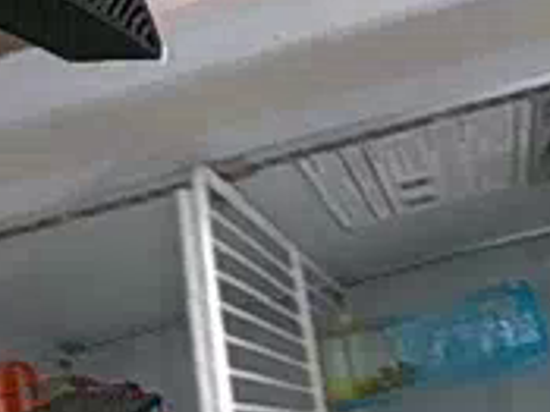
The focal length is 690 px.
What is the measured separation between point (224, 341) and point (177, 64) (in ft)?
0.421

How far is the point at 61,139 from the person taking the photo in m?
0.351

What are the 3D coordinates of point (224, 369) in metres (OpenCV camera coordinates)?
(-0.022, 0.075, 0.319)

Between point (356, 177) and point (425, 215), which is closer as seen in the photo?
point (356, 177)

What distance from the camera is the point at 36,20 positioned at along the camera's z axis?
0.152 m

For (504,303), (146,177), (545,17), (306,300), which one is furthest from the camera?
(306,300)

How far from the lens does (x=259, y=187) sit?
1.388 feet

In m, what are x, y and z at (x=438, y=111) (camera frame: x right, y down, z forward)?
(0.089, -0.051, 0.363)

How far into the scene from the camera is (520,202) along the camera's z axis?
520mm

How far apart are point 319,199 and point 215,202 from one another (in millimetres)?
98

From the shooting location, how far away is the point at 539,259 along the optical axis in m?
0.607

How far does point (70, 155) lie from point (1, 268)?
0.534ft

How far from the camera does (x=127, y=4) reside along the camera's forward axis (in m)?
0.163

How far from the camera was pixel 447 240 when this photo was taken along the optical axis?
1.921 feet

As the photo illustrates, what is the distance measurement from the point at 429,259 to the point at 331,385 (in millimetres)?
207

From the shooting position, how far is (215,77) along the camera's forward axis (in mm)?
318

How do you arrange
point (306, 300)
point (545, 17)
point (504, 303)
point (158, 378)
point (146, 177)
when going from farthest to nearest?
point (158, 378)
point (306, 300)
point (504, 303)
point (146, 177)
point (545, 17)

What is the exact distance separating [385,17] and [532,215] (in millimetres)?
321

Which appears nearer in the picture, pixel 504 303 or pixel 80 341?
pixel 504 303

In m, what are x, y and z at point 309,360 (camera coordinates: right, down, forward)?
(0.025, 0.106, 0.470)

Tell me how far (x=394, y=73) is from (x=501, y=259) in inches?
13.64

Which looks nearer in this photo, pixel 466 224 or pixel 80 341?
pixel 466 224

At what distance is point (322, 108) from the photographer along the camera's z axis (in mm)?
352
